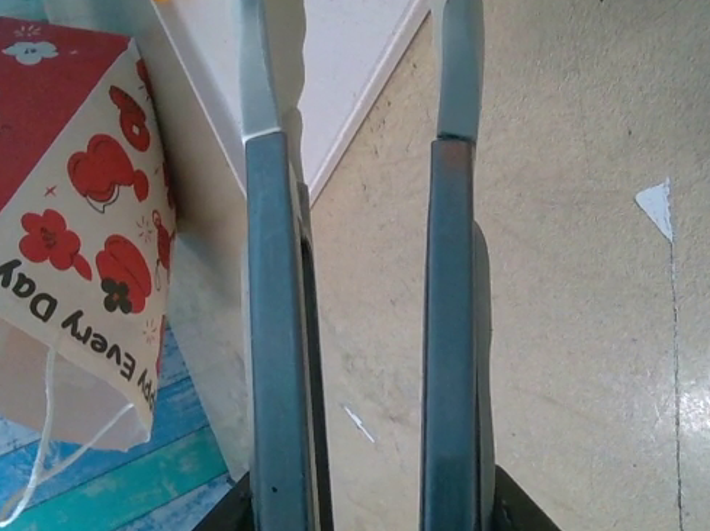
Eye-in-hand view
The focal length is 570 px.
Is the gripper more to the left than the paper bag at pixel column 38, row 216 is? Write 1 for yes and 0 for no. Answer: 0
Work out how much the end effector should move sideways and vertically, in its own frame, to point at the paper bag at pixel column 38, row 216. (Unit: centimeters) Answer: 21cm left, then 4cm down
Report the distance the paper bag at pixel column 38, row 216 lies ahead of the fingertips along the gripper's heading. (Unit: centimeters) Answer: approx. 26cm
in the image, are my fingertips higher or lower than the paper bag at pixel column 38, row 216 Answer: lower
